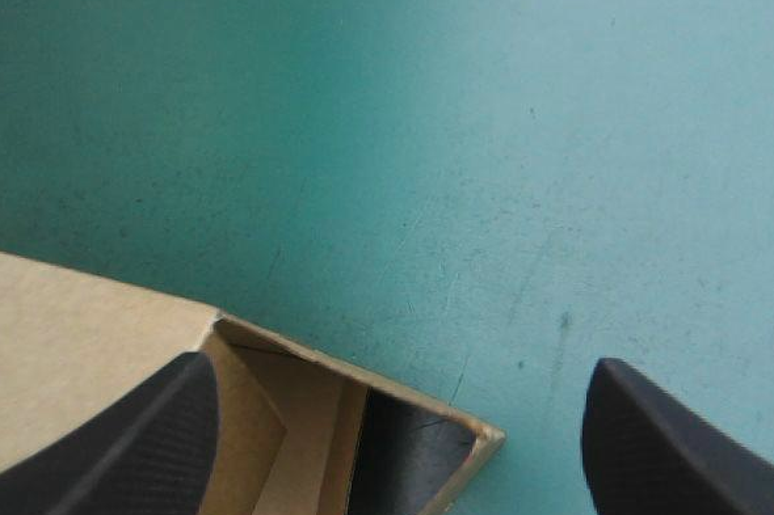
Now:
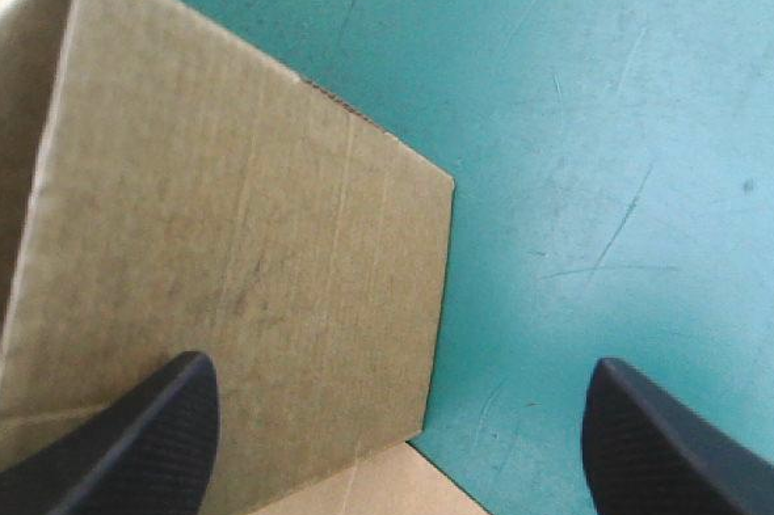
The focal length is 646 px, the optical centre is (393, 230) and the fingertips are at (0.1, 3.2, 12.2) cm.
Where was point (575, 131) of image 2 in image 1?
[423, 335]
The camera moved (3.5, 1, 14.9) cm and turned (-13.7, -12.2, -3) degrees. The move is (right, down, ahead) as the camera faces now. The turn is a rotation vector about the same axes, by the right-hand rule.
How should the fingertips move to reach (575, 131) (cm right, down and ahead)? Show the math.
In image 1: (423, 335)
Lens distortion: small
With the camera's turn undone = (423, 335) rotated by (13.7, 12.2, 3) degrees = (562, 185)
Shift in y = 185 - 131 = 54 px
Pixels from centre = 185 - 230 = -45 px
Depth = (focal length * move down - pixels from centre * move ahead) / shift = (646 * 1 - (-45) * 14.9) / 54 = (646 - (-670.5)) / 54 = 1316.5 / 54 = 24.4 cm
Right of the camera = (x - centre x) * depth / focal length = (575 - 393) * 24.4 / 646 = 6.9 cm
Down from the camera = (y - centre y) * depth / focal length = (131 - 230) * 24.4 / 646 = -3.7 cm
From the fingertips = (right, down, depth) - fingertips = (6.9, -3.7, 24.4) - (0.1, 3.2, 12.2) = (6.8, -6.9, 12.2) cm
Between the fingers? no
